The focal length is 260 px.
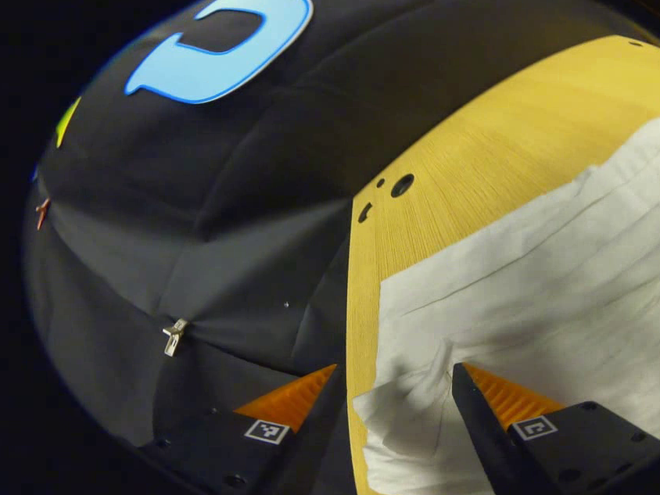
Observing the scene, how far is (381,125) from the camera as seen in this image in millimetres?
444

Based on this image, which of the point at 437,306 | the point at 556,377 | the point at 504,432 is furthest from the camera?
the point at 437,306

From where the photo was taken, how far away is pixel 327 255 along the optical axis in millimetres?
631

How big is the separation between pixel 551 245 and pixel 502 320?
0.076 metres

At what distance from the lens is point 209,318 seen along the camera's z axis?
0.510 meters

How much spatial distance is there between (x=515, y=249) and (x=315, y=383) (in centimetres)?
18.6

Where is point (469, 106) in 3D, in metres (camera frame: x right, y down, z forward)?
(0.267, -0.348, 0.390)

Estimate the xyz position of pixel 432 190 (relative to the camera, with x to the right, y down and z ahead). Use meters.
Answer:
(0.148, -0.098, 0.339)

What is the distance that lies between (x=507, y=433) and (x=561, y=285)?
0.399 feet

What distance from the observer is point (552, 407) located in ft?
0.164

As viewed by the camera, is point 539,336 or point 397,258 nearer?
point 539,336

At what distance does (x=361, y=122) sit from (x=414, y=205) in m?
0.230

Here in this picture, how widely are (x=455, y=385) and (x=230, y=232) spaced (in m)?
0.555

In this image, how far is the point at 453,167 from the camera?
0.324 meters

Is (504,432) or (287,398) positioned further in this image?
(287,398)

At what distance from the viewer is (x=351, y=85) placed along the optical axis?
35.6cm

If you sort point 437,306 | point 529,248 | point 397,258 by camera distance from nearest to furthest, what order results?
1. point 529,248
2. point 437,306
3. point 397,258

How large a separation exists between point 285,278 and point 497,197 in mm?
495

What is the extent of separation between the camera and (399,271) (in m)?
0.292

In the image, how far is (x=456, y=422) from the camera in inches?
4.51

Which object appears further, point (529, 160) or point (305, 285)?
point (305, 285)

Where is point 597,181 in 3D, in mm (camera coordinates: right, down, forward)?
(208, -67, 106)

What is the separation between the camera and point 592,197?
0.357 ft
